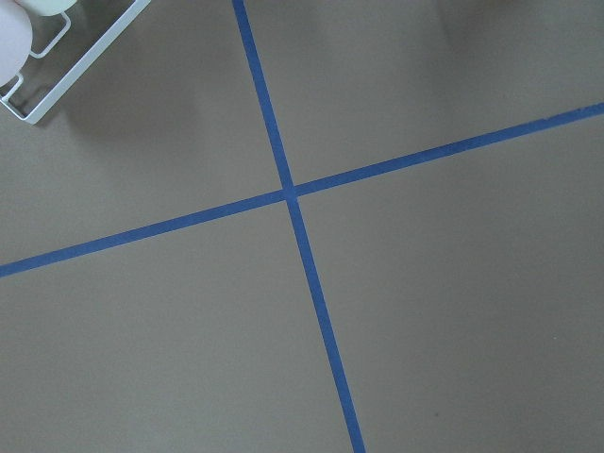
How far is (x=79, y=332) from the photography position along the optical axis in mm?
378

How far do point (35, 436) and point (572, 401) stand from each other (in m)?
0.461

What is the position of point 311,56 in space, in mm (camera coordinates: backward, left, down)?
(-382, -8, -150)

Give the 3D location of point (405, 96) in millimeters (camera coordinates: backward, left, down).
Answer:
(-380, -89, -115)

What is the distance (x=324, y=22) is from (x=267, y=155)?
126mm

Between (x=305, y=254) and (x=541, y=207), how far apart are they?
0.677ft

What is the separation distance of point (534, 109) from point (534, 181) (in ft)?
0.207

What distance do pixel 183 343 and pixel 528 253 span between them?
1.001 ft

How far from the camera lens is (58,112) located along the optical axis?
0.383m

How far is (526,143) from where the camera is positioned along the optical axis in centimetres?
37.8

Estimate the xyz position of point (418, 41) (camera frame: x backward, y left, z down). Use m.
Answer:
(-0.381, -0.101, -0.163)

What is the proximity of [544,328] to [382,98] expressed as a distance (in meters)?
0.241

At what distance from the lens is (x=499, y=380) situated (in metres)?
0.373

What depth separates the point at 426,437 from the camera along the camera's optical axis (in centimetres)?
37.2

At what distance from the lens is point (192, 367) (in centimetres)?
37.6

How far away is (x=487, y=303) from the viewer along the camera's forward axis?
0.375m

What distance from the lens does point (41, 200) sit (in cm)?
38.1

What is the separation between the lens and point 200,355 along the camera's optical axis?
37.6 cm
